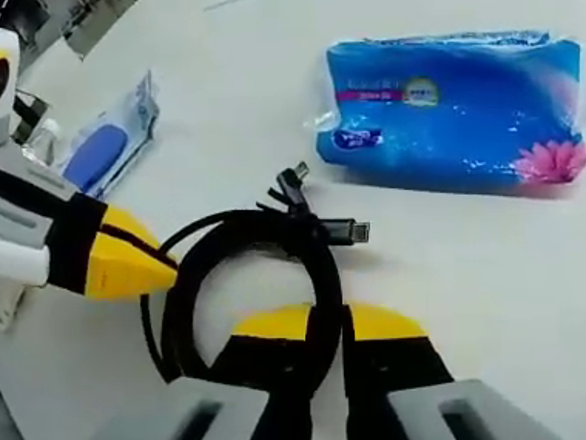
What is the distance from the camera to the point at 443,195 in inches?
5.28

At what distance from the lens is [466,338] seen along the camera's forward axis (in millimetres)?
107

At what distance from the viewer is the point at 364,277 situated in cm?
13.6

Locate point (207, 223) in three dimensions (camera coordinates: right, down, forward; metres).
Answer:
(-0.044, 0.003, 0.164)

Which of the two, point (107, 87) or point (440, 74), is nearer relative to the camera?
point (440, 74)

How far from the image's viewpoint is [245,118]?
21.4cm

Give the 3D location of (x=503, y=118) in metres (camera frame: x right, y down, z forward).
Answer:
(0.100, -0.045, 0.126)

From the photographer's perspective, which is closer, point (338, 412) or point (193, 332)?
point (338, 412)

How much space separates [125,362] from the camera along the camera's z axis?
0.168m

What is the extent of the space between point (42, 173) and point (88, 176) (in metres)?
0.130

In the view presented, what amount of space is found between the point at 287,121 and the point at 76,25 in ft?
17.378

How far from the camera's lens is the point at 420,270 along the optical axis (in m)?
0.126

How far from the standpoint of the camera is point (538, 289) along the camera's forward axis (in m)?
0.100

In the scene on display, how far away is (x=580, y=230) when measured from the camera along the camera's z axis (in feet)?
0.322

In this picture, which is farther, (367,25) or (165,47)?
(165,47)

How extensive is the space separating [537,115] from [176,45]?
37.7 centimetres

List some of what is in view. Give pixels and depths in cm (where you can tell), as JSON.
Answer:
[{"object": "tissue pack", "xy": [460, 111], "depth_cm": 13.7}, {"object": "pouch", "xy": [113, 145], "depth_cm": 26.5}, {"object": "cable", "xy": [252, 277]}]

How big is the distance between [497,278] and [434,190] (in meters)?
0.050
